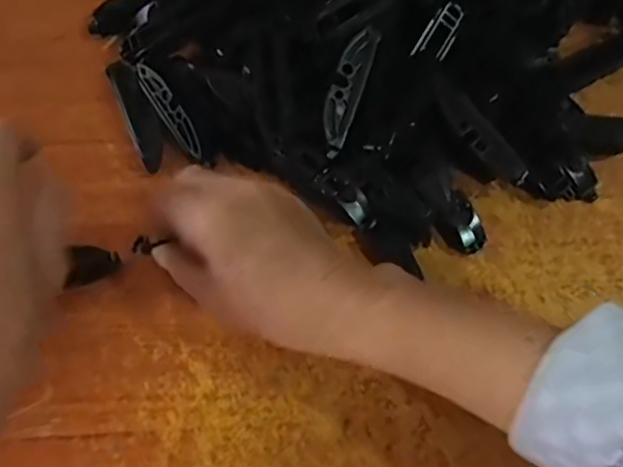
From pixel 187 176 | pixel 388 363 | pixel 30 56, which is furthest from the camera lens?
pixel 30 56

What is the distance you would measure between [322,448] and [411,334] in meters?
0.103

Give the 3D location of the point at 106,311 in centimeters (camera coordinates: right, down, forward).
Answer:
(-11.9, 4.5, 35.0)

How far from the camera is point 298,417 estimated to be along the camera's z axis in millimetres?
334

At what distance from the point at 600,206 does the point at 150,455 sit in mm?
308

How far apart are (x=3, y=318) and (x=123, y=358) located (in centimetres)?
9.8

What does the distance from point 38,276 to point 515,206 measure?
0.915ft

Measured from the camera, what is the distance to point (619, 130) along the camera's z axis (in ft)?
1.251

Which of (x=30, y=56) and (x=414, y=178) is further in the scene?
(x=30, y=56)

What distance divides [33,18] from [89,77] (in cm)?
7.6

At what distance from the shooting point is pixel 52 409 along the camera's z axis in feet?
1.084

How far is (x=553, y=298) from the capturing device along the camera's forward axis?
0.360 meters

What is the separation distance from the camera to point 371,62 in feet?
1.160

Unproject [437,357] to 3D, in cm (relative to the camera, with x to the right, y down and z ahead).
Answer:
(5.6, 5.5, 26.6)

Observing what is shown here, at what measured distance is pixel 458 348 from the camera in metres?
0.262

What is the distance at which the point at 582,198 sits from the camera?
384mm

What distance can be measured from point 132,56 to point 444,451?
0.311 meters

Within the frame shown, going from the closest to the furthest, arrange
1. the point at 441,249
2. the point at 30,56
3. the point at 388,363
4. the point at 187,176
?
the point at 388,363, the point at 187,176, the point at 441,249, the point at 30,56

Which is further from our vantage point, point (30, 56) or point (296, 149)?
point (30, 56)

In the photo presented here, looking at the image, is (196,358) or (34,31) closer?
(196,358)

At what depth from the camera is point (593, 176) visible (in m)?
0.378

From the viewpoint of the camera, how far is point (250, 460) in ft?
1.067

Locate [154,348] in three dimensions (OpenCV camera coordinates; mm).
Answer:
(-90, 66, 345)
